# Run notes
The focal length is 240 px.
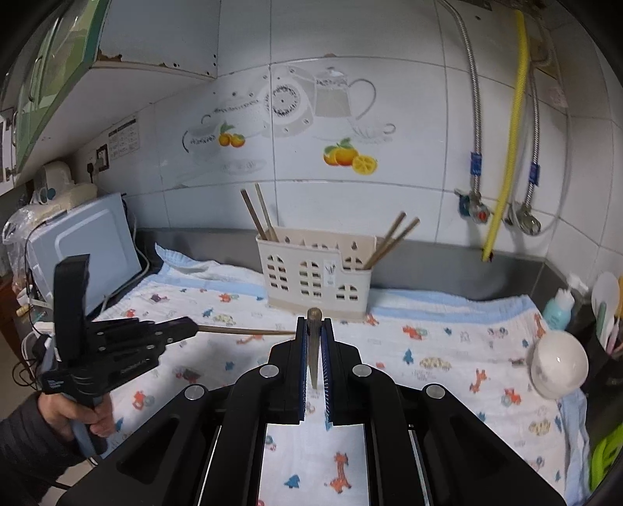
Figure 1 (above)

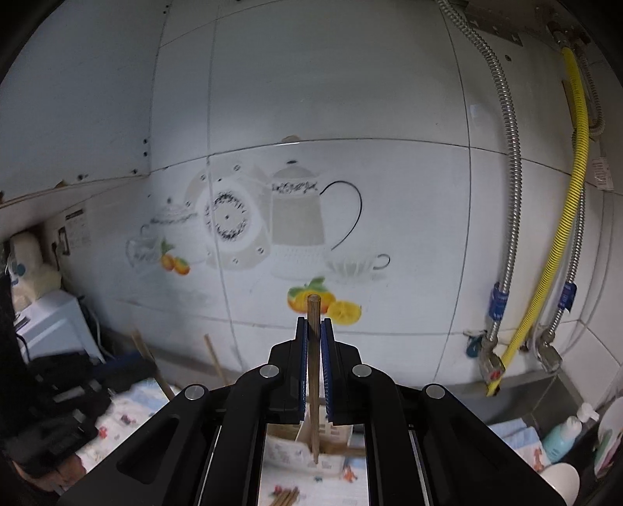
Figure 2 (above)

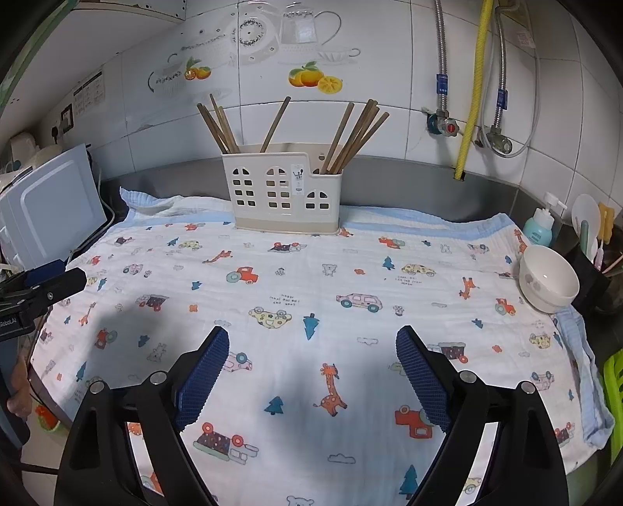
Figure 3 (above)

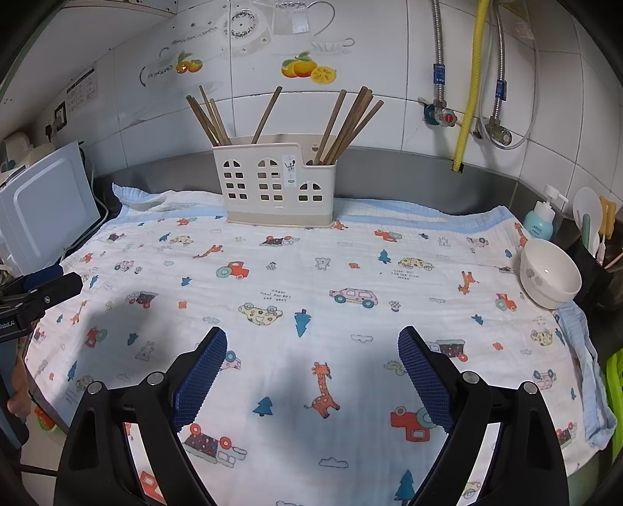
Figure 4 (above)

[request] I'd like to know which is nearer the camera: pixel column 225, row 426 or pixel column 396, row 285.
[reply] pixel column 225, row 426
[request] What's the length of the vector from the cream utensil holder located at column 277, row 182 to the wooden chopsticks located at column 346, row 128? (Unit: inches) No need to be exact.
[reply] 5 in
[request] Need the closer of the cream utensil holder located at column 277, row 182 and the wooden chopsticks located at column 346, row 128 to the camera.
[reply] the wooden chopsticks
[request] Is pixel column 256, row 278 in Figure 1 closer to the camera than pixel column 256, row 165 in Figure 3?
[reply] nope
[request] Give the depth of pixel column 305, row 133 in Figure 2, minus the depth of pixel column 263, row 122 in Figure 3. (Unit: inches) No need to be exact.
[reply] -6 in
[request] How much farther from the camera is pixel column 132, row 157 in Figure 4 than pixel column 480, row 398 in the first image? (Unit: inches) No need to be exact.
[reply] 9 in
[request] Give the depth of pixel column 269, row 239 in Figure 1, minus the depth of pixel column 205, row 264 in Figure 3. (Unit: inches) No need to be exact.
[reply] 3 in
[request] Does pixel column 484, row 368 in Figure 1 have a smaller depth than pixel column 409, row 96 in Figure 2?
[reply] nope
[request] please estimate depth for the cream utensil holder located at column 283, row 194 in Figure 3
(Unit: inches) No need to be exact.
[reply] 15 in
